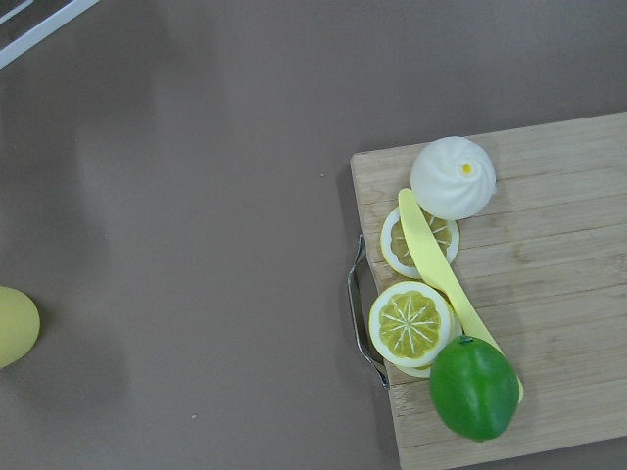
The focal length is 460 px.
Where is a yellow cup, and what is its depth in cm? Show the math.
Pixel: (18, 310)
Endpoints: (20, 292), (20, 357)
Size in the image = 357 - 292 = 65 px
True size ~ 4.7 cm
Distance = focal length * true size / size in the image = 460 * 4.7 / 65 = 33.3 cm
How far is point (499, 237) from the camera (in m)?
0.34
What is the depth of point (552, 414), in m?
0.33
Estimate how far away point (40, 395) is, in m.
0.34
